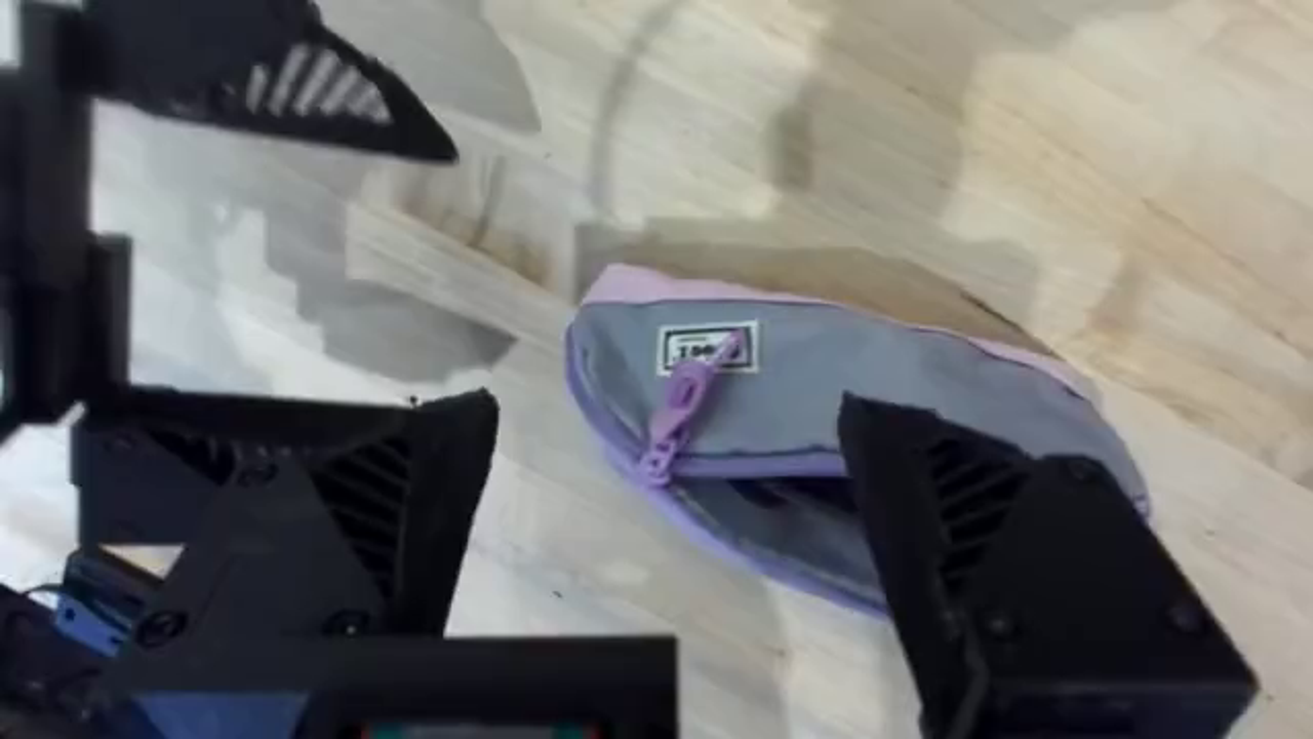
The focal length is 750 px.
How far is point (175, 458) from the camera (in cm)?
23.1
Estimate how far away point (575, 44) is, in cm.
30.5
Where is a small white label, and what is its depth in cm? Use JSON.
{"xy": [690, 341], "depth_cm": 29.0}
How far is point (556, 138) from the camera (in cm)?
32.0
